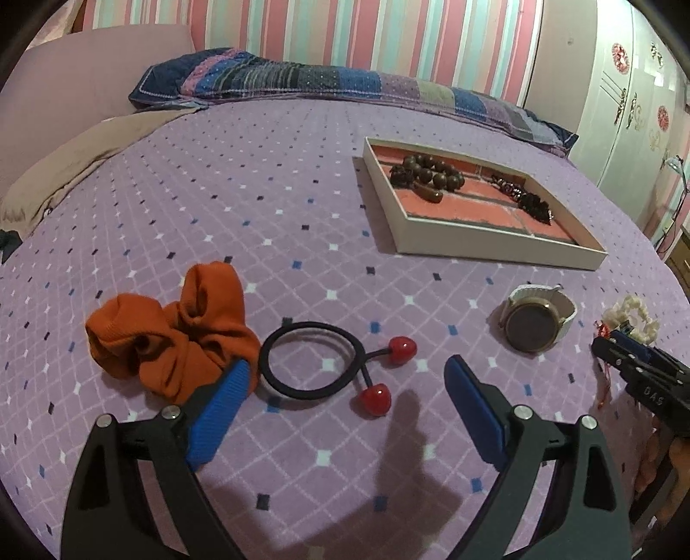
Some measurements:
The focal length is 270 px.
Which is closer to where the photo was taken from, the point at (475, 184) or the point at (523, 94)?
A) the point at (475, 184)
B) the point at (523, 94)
A) the point at (475, 184)
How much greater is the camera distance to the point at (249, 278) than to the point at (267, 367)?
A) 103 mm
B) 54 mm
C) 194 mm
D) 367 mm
B) 54 mm
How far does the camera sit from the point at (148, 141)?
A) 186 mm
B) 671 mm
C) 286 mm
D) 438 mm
D) 438 mm
